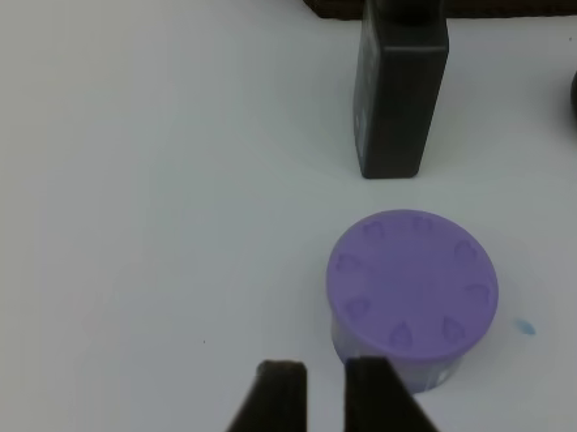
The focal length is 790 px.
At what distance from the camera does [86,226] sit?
42.8 centimetres

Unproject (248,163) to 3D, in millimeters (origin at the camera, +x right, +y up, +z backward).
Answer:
(-23, 30, -454)

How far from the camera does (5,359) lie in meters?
0.385

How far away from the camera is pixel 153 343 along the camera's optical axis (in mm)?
390

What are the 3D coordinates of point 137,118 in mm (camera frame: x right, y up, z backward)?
(-90, 58, -472)

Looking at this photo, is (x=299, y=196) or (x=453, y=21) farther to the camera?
(x=453, y=21)

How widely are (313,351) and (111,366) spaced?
0.318ft

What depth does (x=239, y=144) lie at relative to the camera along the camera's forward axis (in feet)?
1.517

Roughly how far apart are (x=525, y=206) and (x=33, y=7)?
0.339m

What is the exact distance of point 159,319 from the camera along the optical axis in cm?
39.8

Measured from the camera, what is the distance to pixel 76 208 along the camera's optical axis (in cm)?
43.5

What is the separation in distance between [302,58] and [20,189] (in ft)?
0.621

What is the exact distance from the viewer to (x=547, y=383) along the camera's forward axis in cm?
38.1

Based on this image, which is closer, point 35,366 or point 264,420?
point 264,420

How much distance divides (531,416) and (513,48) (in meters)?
0.247

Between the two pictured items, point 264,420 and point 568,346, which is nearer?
point 264,420

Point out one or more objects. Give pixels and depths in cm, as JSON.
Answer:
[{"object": "tub", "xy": [413, 290], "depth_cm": 34.9}, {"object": "bottle", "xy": [401, 90], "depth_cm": 38.5}]

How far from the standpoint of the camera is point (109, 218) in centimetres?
43.1
